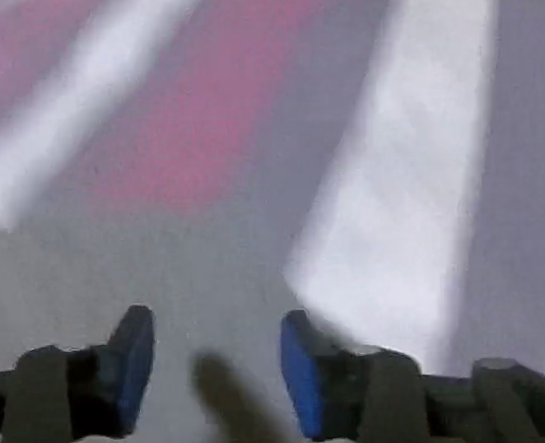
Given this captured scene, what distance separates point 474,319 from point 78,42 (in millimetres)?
263

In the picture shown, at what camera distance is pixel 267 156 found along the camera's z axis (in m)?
0.214

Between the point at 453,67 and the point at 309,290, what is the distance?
0.126 m

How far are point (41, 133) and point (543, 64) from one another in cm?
22.3

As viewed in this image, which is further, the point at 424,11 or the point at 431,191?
the point at 424,11

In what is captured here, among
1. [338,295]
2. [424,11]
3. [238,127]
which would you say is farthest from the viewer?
[424,11]

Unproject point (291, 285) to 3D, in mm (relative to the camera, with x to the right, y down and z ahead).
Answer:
(5, 18, 173)

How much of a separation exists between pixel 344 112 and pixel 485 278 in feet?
0.305

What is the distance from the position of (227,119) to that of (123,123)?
47 millimetres

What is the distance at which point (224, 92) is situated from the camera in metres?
0.252

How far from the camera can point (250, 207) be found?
19.8cm

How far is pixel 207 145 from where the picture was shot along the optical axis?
22.5 cm

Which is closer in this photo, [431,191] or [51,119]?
[431,191]

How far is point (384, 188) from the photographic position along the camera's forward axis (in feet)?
0.633

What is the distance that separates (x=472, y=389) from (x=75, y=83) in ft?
0.825

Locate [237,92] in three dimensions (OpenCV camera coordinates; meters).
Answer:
(-0.015, -0.054, 0.250)

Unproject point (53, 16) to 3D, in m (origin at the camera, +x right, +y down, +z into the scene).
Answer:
(-0.140, -0.131, 0.351)

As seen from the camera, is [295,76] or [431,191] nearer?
[431,191]

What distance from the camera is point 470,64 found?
9.33 inches

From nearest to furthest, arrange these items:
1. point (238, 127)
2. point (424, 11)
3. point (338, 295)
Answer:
1. point (338, 295)
2. point (238, 127)
3. point (424, 11)

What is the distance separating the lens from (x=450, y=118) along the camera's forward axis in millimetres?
213

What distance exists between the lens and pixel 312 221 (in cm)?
18.9

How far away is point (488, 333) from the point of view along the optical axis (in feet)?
0.486
